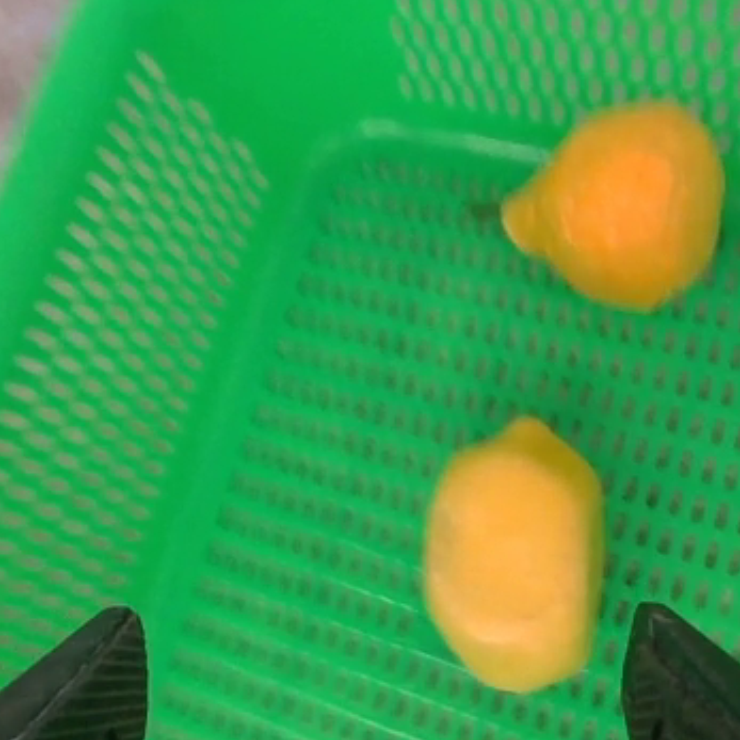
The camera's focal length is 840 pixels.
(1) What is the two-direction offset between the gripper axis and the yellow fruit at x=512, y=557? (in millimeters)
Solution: You'd move 33 millimeters to the right and 64 millimeters down.
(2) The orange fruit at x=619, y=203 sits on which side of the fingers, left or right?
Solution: Right, that's it.
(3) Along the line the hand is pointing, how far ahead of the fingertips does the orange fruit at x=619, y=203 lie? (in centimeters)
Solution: Something like 14.1 centimeters.
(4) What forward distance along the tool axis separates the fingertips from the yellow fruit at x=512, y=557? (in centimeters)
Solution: Something like 9.3 centimeters.
